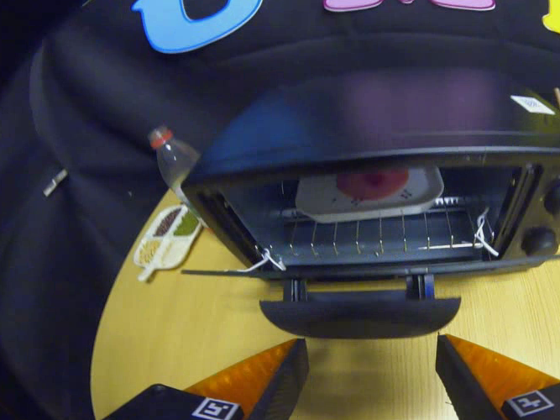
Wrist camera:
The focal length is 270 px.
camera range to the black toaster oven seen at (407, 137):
14.8 centimetres
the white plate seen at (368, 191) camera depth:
26.1 centimetres
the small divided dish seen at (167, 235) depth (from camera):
50.4 centimetres
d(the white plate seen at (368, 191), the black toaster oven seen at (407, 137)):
11.8 centimetres
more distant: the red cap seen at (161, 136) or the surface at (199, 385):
the red cap seen at (161, 136)
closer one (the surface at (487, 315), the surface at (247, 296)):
the surface at (487, 315)
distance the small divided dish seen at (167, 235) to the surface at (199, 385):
44.7 centimetres
